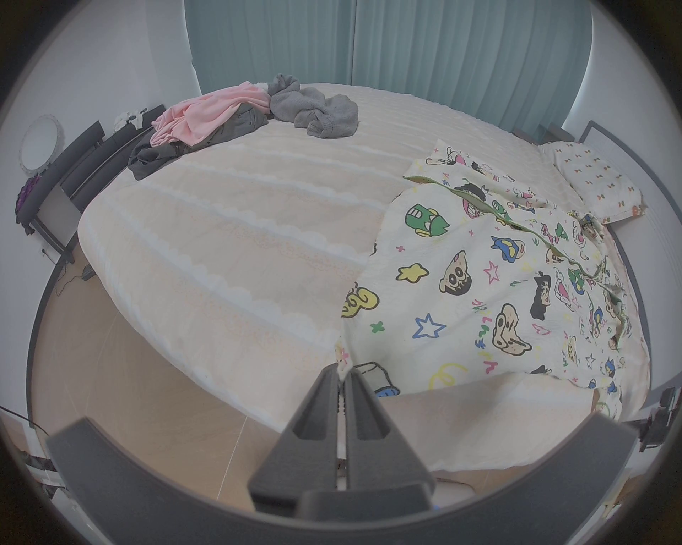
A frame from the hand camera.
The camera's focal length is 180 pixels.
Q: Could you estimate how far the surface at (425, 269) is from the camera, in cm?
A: 13.5 cm
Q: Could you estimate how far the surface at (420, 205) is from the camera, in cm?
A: 18.4 cm
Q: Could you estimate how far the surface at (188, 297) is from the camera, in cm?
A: 13.7 cm
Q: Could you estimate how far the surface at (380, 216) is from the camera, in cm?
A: 19.2 cm
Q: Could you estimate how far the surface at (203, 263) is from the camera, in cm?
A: 15.6 cm
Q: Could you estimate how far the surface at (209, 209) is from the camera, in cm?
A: 19.5 cm
